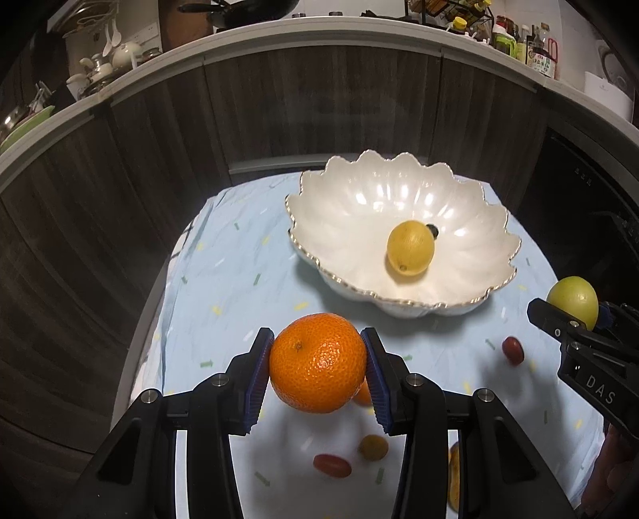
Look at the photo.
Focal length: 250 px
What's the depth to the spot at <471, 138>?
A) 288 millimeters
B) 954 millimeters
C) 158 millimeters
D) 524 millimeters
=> D
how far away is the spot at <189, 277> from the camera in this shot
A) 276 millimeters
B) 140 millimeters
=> A
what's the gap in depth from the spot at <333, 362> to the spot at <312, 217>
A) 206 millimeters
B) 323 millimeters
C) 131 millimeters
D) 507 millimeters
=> A
